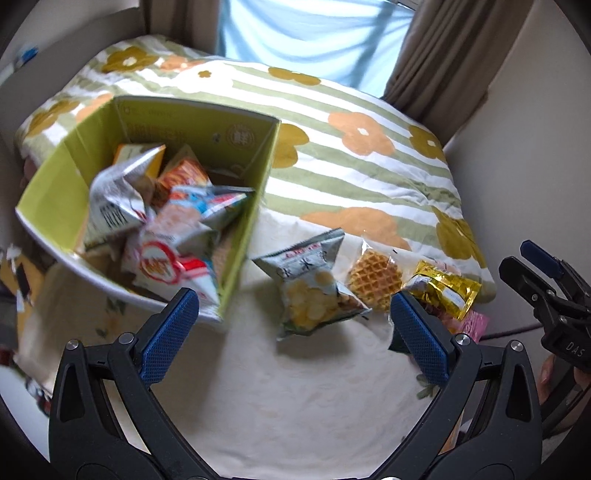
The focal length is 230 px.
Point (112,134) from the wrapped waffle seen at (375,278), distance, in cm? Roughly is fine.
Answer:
Estimated: 49 centimeters.
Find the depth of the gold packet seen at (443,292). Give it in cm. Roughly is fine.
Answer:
It's 28 centimeters away.
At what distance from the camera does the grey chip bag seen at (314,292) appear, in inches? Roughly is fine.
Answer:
Around 10 inches.
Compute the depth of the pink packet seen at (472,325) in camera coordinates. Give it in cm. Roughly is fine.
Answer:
Close to 27 centimeters.
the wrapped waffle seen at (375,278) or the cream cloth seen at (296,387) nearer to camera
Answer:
Pretty sure it's the cream cloth.
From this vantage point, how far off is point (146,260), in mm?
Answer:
It's 183 millimeters away.
